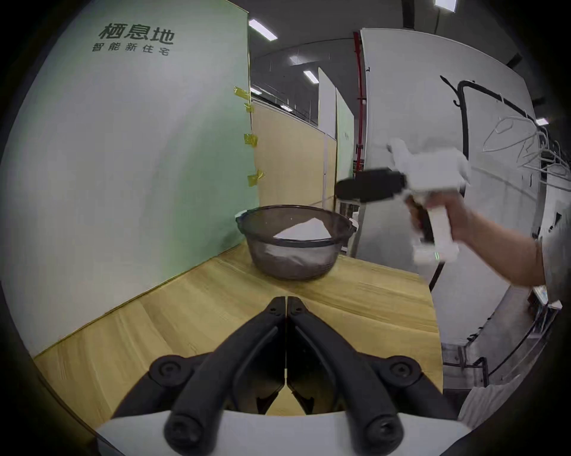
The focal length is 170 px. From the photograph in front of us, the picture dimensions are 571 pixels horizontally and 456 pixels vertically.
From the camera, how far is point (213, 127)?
1.665ft

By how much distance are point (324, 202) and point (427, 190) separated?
152.1 cm

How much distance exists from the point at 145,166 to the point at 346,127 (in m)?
2.576

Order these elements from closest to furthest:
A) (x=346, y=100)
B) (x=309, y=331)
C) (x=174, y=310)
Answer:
(x=309, y=331)
(x=174, y=310)
(x=346, y=100)

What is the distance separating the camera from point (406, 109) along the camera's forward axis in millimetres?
535

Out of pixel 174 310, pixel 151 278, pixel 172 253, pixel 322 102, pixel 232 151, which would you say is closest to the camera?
pixel 174 310

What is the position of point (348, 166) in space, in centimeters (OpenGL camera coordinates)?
(96.9, 97.4, -240.1)

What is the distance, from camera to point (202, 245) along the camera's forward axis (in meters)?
0.532

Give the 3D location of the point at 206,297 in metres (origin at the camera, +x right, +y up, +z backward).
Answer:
(-0.206, -0.180, -0.387)

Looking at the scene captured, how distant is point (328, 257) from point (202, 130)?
1.905ft

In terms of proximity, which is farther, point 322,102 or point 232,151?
point 322,102

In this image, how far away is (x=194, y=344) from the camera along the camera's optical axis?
25.3 centimetres

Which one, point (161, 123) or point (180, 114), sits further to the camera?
point (180, 114)

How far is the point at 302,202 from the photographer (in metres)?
1.239

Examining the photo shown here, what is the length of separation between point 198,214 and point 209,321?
34.2cm

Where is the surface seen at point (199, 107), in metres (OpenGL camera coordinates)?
(-0.299, 0.419, -0.436)

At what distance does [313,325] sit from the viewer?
7.5 cm

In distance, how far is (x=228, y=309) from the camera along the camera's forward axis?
36.1 cm

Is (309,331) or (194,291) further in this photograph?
(194,291)

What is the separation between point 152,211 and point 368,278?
676mm

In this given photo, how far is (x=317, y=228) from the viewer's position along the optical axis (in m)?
0.569

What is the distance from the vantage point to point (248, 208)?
716 mm

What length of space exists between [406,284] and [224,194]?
712 mm
